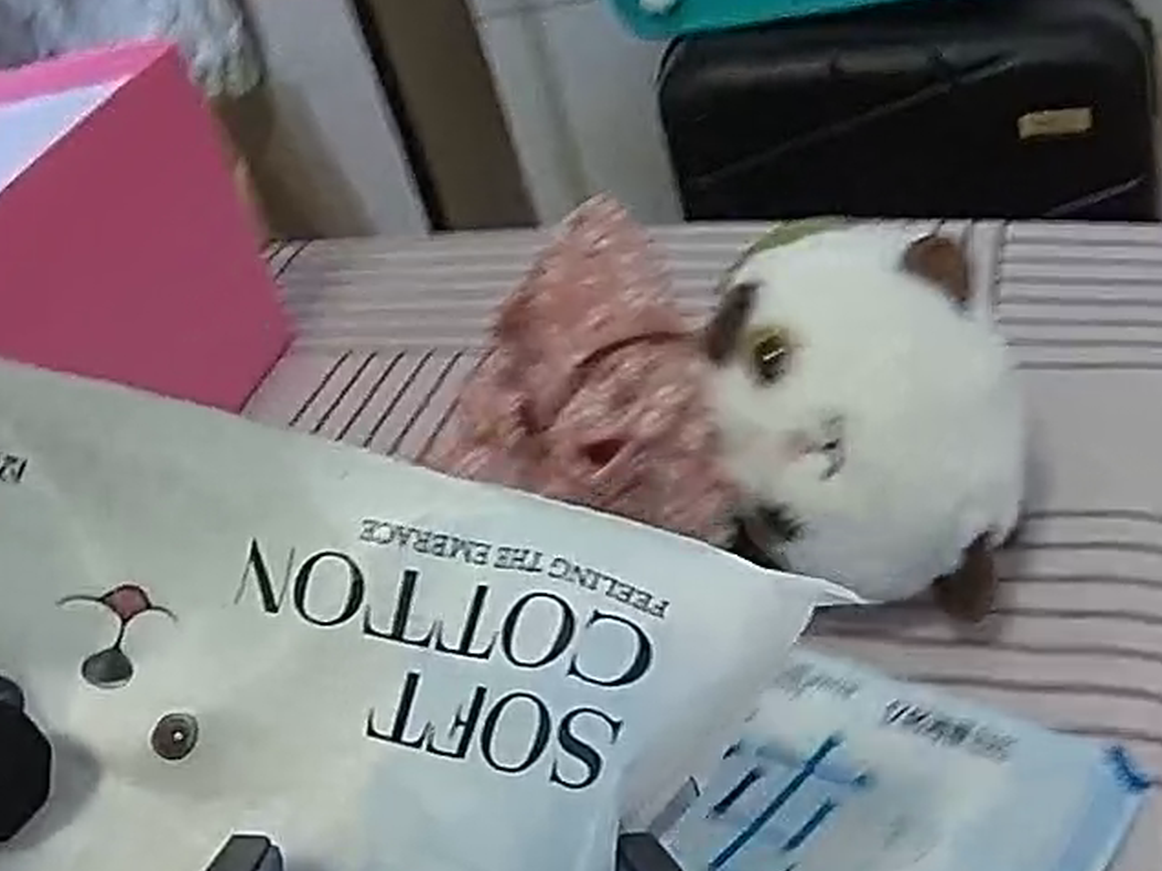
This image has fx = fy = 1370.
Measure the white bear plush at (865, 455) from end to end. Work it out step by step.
Physical span ≈ 7.5 cm
Endpoints: (865, 224), (865, 597)
Span in the image = 597 - 224 = 373 px
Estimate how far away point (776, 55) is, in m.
0.866
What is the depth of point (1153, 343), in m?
0.324
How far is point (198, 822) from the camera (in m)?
0.153
